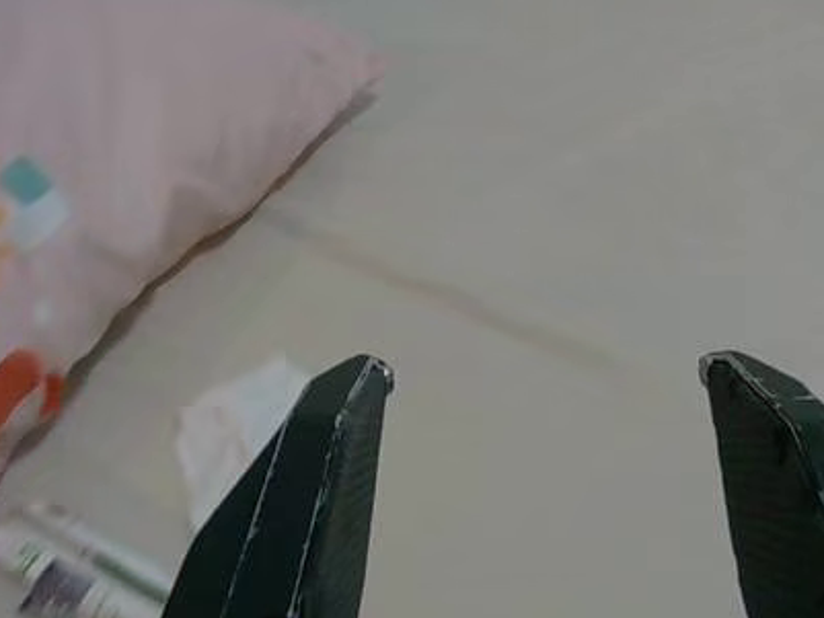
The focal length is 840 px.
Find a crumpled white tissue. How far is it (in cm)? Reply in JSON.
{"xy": [235, 413], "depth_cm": 44.3}
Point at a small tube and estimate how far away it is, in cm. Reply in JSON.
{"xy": [81, 569], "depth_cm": 36.8}
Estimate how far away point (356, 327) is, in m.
0.497
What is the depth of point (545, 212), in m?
0.591
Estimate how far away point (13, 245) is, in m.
0.370
